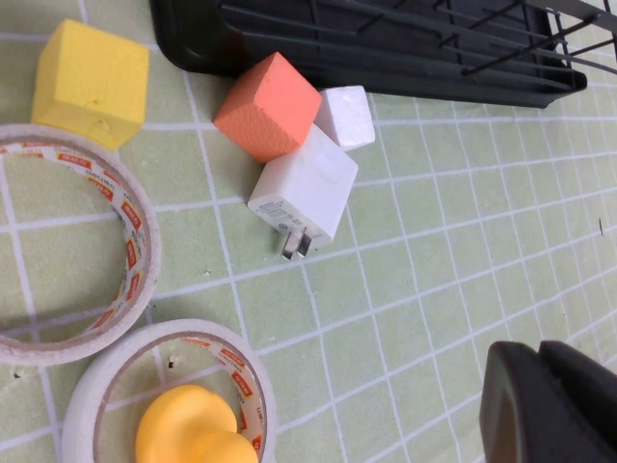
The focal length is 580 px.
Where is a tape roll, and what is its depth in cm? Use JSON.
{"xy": [69, 149], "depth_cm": 23.8}
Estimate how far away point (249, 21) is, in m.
0.296
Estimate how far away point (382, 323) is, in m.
0.359
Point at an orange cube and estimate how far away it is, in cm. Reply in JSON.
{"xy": [268, 111], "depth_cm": 28.6}
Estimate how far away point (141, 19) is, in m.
0.292
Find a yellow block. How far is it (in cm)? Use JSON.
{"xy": [93, 71], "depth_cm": 22.8}
